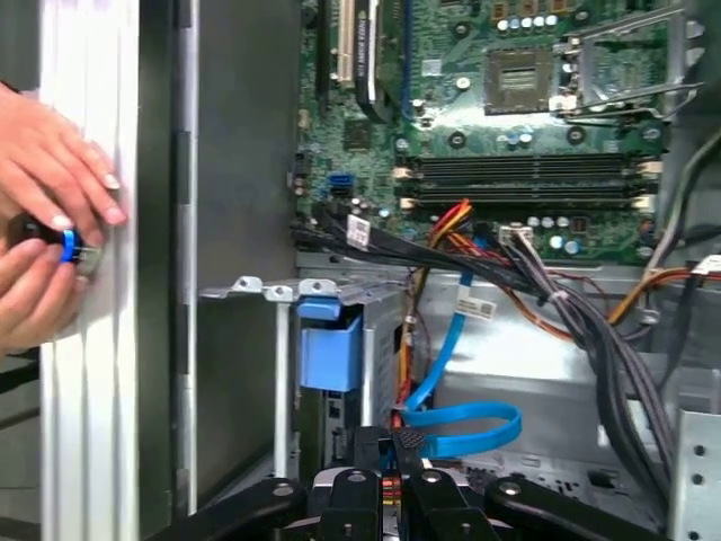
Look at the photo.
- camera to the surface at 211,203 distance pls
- Around 220 mm
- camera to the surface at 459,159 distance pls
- Around 302 mm
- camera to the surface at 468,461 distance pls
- Around 323 mm
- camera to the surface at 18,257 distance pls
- Around 376 mm
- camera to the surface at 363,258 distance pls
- Around 266 mm
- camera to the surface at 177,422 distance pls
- Around 201 mm
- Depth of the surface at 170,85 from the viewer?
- Around 190 mm
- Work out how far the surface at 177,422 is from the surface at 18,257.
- Around 283 mm
